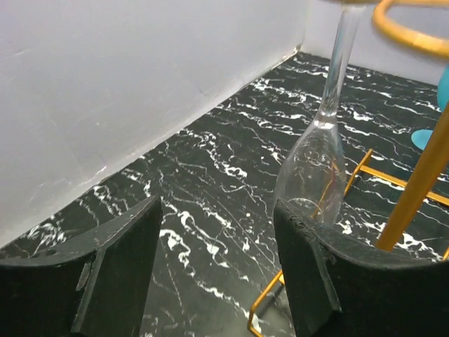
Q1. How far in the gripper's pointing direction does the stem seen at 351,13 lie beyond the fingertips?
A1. 4.1 cm

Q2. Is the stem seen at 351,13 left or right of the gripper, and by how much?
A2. right 5.7 cm

